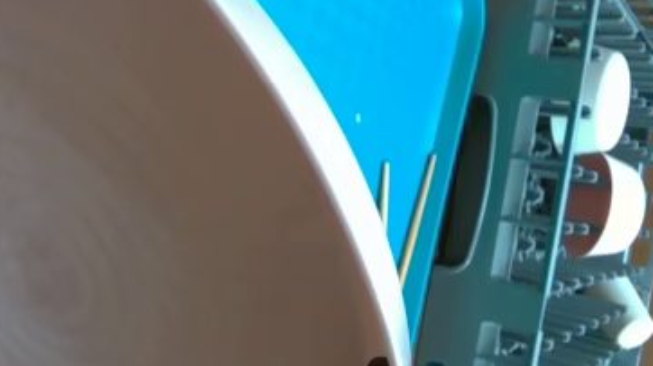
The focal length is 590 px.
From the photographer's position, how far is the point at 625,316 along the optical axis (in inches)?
28.78

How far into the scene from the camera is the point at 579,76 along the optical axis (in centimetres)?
44.2

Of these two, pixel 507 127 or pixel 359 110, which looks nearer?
pixel 359 110

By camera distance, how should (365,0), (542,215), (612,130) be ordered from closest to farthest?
(365,0), (542,215), (612,130)

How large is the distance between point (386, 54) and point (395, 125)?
0.170 feet

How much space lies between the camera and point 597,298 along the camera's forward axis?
73.8 centimetres

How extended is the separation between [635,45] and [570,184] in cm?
22.1

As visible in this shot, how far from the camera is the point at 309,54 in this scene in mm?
348

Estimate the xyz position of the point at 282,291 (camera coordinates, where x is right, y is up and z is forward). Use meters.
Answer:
(-0.008, -0.021, 0.114)

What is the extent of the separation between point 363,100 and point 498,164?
152mm

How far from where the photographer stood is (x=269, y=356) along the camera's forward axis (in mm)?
121

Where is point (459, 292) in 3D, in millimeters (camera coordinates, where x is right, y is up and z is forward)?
(114, -94, 489)

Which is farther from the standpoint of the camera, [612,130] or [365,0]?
[612,130]

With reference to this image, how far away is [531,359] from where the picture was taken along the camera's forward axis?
0.447m

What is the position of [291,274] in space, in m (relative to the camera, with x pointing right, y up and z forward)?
(-0.006, -0.017, 0.112)

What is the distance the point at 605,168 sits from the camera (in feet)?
1.777

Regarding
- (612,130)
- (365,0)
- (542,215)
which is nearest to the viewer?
(365,0)

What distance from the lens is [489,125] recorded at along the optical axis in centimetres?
48.5

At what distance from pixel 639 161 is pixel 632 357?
0.293 m

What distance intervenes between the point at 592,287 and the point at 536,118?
39.3 cm

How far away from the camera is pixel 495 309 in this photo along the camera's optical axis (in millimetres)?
470

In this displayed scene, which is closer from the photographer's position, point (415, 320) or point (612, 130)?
point (415, 320)

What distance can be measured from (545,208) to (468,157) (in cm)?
8.0
